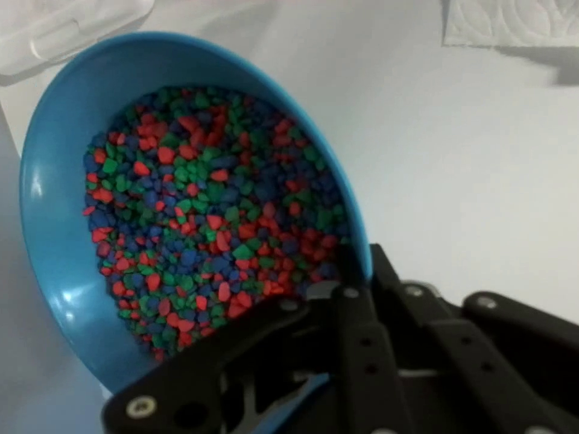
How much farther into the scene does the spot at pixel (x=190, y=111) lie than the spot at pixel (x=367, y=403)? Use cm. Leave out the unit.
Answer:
12.3
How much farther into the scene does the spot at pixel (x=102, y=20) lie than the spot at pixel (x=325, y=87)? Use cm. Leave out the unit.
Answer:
4.4
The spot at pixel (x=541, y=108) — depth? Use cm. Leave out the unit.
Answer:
24.8
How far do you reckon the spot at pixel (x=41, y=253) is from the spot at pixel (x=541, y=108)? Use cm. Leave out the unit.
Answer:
27.5
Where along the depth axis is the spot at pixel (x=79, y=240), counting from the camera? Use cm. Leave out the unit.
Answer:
22.9
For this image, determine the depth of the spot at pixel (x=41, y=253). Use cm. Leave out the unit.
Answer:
21.6
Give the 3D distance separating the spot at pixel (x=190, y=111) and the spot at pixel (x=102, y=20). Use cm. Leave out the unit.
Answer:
20.1
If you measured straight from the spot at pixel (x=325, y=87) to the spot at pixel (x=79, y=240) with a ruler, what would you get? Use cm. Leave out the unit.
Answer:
17.9
